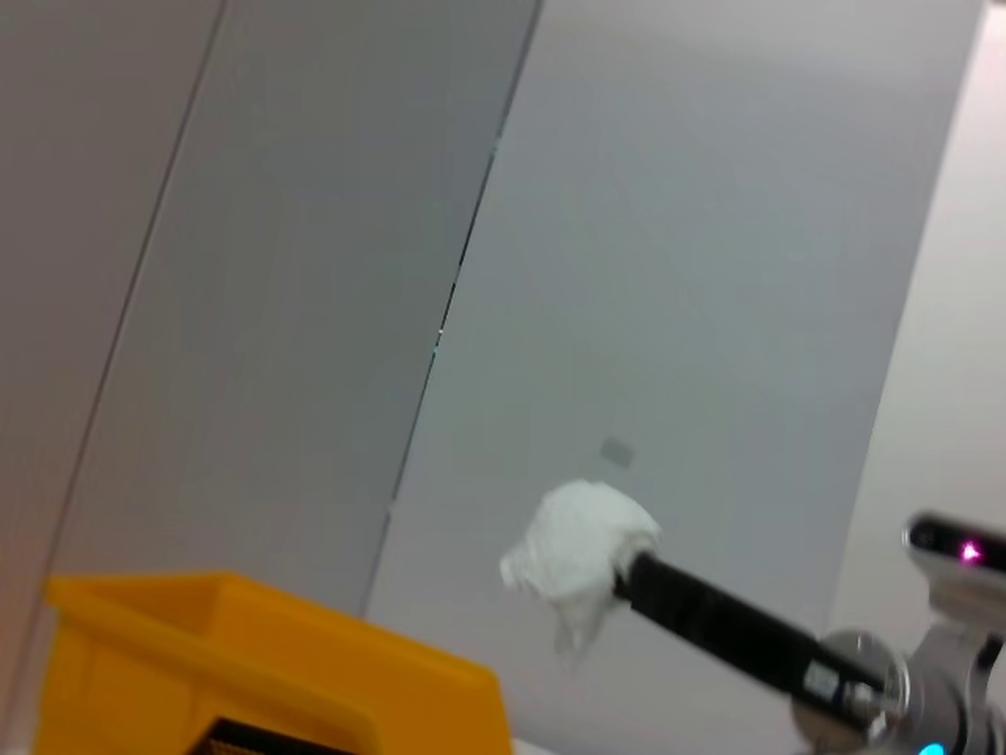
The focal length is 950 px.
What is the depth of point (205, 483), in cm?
64.9
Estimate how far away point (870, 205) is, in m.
0.839
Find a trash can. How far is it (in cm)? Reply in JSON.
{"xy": [253, 669], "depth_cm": 40.3}
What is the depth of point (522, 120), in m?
0.939
